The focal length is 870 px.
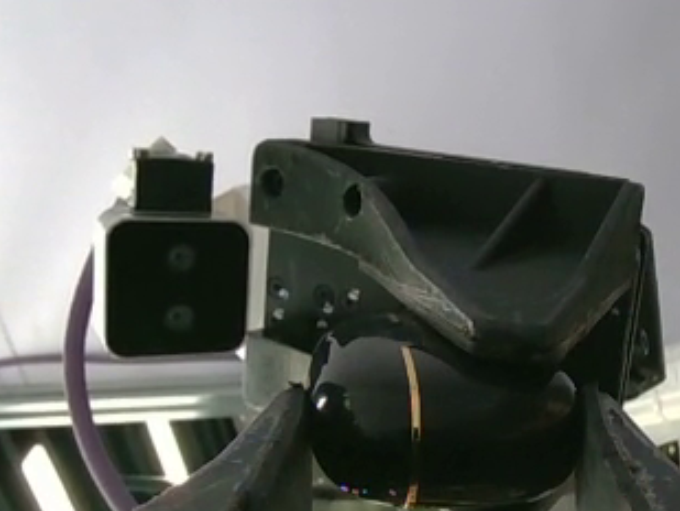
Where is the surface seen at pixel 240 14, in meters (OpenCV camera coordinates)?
(-0.074, -0.185, 0.691)

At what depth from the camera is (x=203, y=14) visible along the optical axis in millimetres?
696

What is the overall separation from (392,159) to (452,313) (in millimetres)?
82

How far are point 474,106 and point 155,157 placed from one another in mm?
472

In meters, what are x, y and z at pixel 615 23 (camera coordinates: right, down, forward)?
(0.210, -0.179, 0.645)

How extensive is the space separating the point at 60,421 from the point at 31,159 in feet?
0.949

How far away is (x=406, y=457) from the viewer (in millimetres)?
127

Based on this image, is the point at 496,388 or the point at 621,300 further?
the point at 621,300

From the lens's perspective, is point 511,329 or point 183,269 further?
point 183,269

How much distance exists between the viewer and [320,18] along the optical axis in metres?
0.683

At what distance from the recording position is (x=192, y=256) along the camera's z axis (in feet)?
0.865

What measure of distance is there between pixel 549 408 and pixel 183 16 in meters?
0.624

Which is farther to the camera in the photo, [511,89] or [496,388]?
[511,89]

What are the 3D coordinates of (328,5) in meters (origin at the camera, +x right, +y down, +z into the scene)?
(-0.007, -0.191, 0.676)

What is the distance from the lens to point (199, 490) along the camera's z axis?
0.099 metres

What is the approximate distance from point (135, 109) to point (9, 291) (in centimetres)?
24.4

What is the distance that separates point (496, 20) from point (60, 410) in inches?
22.92

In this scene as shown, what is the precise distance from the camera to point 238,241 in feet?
0.880

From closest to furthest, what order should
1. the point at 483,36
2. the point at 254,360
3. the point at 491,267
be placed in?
the point at 491,267
the point at 254,360
the point at 483,36

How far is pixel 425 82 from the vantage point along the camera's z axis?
0.696 metres

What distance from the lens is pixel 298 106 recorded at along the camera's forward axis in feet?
2.373

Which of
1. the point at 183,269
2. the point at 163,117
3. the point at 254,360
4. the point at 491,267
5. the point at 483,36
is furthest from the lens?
the point at 163,117

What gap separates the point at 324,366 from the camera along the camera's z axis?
14.2 centimetres
